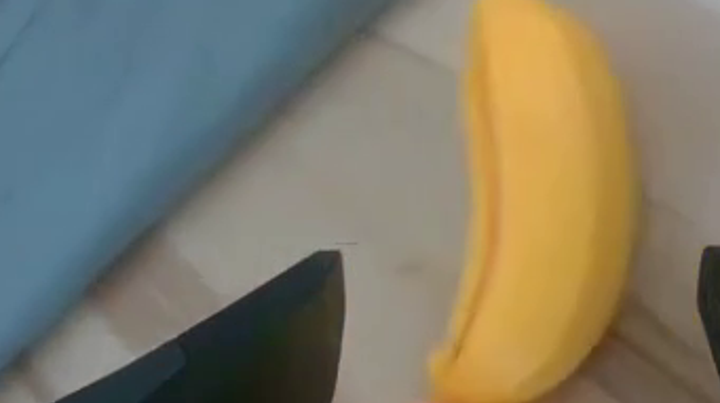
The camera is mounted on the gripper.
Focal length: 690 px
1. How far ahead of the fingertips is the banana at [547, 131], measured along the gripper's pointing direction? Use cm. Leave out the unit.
3.4
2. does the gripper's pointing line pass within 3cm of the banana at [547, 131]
yes
